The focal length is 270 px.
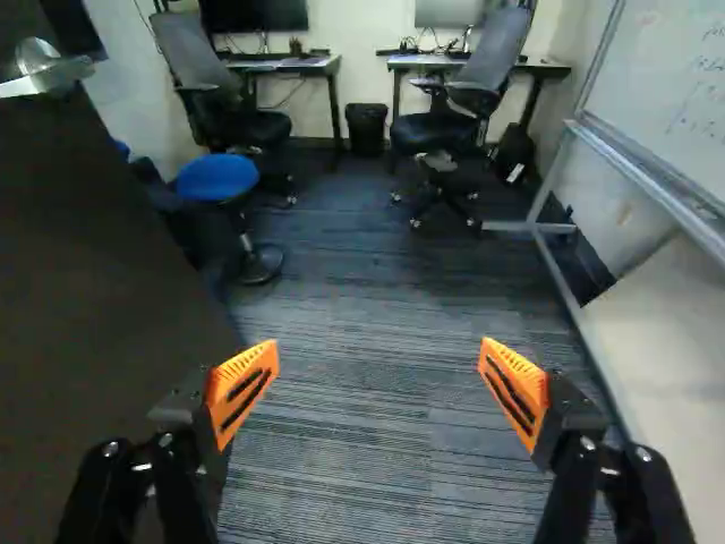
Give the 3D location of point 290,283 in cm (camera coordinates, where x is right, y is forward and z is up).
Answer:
(-43.7, 143.3, -0.6)

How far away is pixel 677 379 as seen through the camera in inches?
31.40

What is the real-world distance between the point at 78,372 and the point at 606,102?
1.740 m

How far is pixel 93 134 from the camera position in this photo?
471mm

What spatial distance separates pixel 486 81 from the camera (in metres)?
1.369

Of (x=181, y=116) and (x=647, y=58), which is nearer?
(x=647, y=58)

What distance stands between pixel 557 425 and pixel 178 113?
281.7 centimetres

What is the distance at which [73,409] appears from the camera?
0.405m

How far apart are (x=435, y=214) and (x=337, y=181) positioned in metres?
0.890

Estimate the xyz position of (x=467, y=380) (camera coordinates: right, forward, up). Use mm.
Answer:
(369, 1056, -382)

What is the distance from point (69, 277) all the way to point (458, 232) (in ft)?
5.515

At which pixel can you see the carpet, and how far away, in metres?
[374, 443], 0.908 metres

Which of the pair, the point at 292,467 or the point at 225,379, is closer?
the point at 225,379

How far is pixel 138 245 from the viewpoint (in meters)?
0.571

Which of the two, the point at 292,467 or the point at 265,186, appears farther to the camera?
the point at 265,186

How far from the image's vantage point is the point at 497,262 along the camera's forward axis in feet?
4.976

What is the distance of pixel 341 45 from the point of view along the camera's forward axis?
2168 millimetres

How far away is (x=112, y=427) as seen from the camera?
1.557 ft
